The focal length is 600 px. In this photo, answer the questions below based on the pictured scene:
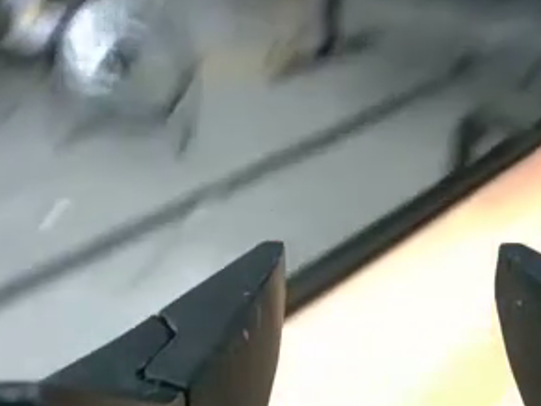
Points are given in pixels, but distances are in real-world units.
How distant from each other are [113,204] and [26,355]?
2.105 feet

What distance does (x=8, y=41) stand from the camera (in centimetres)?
316.4

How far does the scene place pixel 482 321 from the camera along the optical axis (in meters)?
0.430

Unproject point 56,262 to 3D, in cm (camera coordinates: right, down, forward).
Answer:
(-61.8, 16.9, 183.8)

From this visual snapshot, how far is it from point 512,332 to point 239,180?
81.03 inches

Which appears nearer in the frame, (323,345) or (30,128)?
(323,345)

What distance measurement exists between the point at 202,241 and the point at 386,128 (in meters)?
0.949

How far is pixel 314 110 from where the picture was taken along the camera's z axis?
2.583m

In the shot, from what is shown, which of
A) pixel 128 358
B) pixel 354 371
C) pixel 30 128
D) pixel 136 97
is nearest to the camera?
pixel 128 358

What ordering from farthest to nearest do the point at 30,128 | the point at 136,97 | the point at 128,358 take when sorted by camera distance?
the point at 30,128 > the point at 136,97 > the point at 128,358

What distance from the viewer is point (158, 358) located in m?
0.066

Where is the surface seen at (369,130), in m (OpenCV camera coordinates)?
(0.408, -0.296, 2.408)

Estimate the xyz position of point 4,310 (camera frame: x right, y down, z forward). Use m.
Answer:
(-0.701, 0.282, 1.694)

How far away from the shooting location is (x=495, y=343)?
0.411m

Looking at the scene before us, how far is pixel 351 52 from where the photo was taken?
10.248 ft

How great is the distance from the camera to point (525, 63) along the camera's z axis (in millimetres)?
2879

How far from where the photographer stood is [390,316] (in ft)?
1.454

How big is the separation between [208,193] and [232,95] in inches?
31.80

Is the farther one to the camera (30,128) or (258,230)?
(30,128)

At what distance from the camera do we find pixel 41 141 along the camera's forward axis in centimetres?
248.5

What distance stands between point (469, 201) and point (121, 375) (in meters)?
0.529

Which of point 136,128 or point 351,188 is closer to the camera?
point 351,188

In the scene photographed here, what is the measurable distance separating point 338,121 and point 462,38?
123.4 centimetres
